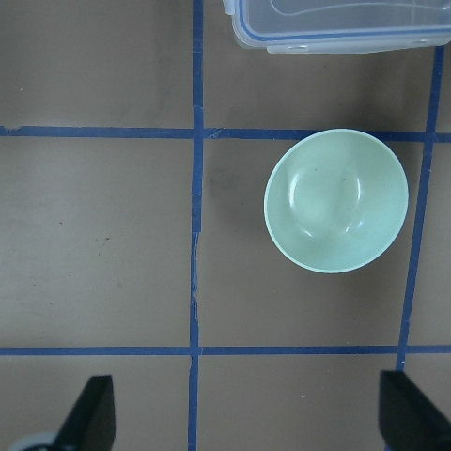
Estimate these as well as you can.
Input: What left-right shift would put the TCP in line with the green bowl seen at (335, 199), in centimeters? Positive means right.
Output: 11.6
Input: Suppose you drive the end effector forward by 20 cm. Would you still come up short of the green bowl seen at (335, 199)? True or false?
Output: True
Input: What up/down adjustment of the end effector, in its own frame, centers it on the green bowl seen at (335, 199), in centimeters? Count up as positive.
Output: 5.2
